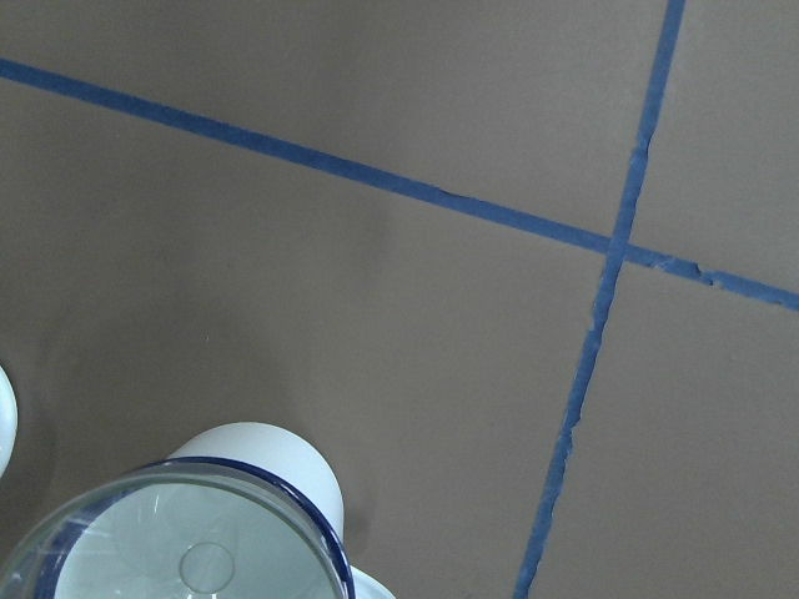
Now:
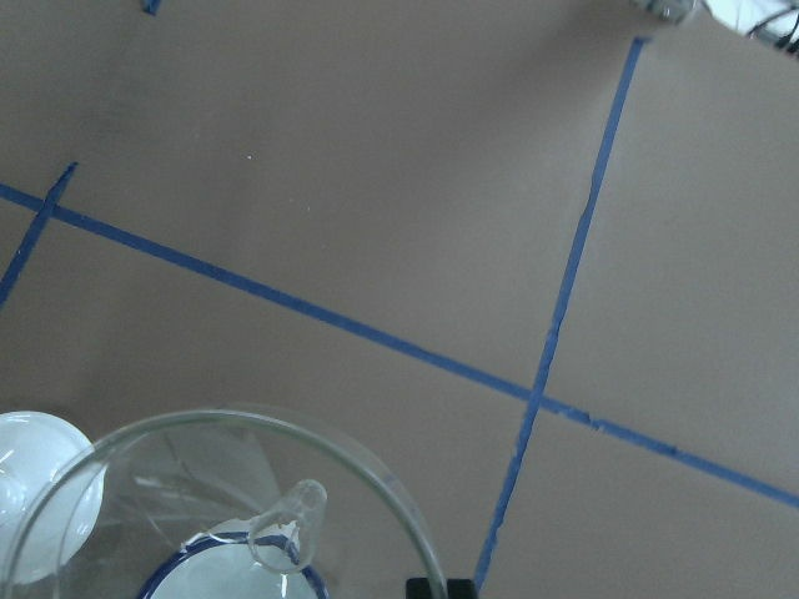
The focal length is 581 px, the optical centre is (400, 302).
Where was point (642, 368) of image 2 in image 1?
[775, 193]
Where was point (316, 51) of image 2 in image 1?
out of view
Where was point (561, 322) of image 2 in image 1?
[652, 136]
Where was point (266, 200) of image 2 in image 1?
out of view
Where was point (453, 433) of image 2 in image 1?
[503, 305]
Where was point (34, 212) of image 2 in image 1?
out of view
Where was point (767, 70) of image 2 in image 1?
out of view
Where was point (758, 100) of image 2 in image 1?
out of view
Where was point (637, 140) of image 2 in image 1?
out of view
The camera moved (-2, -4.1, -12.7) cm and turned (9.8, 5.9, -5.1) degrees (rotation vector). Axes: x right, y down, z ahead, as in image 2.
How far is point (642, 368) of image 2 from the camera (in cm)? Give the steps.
Match in image 1: (775, 193)
Lens distortion: small
Corrected for the turn = (775, 193) rotated by (-9.8, -5.9, 5.1) degrees = (695, 326)
Shift in x = 695 − 642 = 53 px
Pixels from centre = 695 − 400 = 295 px
Depth = (focal length × move right − pixels from centre × move ahead) ÷ shift = (581 × (-2) − 295 × (-12.7)) ÷ 53 = (-1162 − (-3746.5)) ÷ 53 = 2584.5 ÷ 53 = 48.8 cm
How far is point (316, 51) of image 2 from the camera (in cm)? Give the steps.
Match in image 1: out of view, so can't triangulate
Depth ≈ 47.9 cm
